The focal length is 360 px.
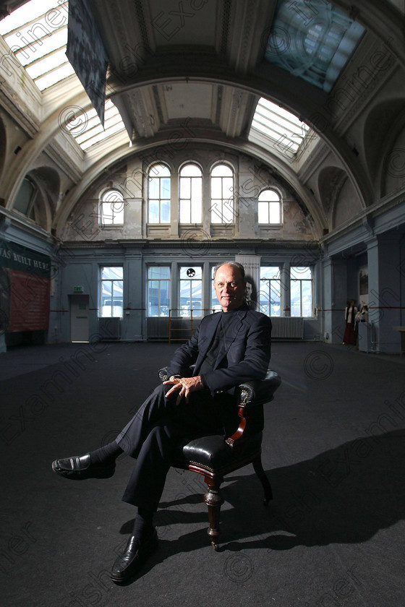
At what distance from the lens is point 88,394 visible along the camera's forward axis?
19.6 ft

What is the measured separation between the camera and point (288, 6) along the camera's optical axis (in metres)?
9.77

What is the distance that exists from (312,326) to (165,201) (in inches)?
387

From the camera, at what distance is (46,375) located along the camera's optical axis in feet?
26.2

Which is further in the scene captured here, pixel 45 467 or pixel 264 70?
pixel 264 70

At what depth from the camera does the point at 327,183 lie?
16469mm

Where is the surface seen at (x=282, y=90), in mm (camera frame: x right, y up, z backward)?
(2753, 7338, -12477)

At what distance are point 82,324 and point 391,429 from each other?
16.7 m

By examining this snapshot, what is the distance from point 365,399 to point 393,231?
8.48 m

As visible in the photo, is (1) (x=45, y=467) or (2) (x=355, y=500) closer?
(2) (x=355, y=500)

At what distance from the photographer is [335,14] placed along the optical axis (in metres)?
9.41

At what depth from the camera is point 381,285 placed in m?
12.3

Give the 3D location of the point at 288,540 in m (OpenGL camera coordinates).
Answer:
(0.50, -1.36, -2.08)

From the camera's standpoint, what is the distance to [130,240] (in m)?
17.8

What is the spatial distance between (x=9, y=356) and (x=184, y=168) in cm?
1240

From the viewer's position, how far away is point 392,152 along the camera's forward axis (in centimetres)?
1177

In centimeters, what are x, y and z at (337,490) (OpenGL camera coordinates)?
(100, -138, -268)

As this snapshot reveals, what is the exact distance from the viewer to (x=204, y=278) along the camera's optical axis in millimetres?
18312

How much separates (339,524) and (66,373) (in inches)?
282

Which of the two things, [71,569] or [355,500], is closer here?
[71,569]

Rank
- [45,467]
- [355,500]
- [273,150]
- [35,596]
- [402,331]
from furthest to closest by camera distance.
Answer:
[273,150]
[402,331]
[45,467]
[355,500]
[35,596]

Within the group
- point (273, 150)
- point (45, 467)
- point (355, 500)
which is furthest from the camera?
point (273, 150)

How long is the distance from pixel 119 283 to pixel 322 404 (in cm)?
1471
